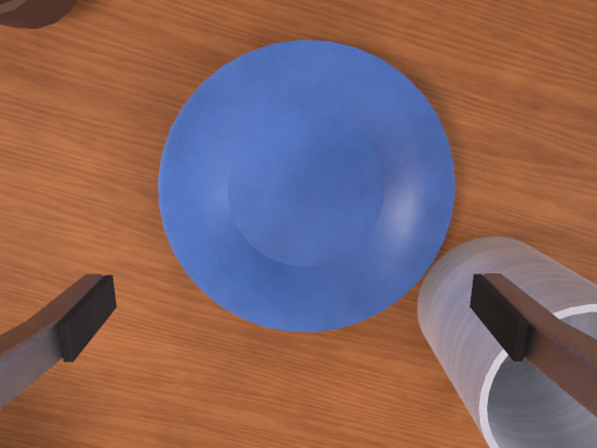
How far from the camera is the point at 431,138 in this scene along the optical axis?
0.21 metres

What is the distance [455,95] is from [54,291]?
23.3 centimetres

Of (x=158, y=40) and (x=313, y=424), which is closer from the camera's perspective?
(x=158, y=40)

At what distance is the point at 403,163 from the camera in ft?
0.73

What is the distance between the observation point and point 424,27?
21.5 centimetres

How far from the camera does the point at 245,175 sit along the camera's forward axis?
227mm

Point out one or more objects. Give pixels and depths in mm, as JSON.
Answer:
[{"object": "plate", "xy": [306, 186], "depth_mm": 229}, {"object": "mug", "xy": [518, 388], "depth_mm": 234}]

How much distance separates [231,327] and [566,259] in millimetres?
186

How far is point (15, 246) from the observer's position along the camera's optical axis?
238 millimetres

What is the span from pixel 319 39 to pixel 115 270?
15.9cm

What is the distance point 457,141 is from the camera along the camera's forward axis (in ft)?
0.75

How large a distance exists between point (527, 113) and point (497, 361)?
12.8cm

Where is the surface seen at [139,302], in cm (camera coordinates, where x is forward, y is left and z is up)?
(24.7, 8.7, -4.3)

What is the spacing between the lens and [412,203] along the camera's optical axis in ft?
0.74

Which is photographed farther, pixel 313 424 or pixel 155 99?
pixel 313 424

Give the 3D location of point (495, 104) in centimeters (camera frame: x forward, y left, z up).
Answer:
(22.4, -9.7, 5.9)

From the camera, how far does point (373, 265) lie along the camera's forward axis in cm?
23.4
